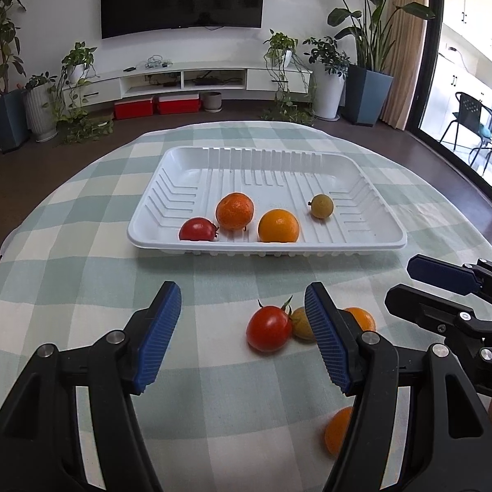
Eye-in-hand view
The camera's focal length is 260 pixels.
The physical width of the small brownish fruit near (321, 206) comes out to 3 centimeters.
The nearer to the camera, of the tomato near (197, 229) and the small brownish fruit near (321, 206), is the tomato.
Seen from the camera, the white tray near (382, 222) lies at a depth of 26 centimeters.
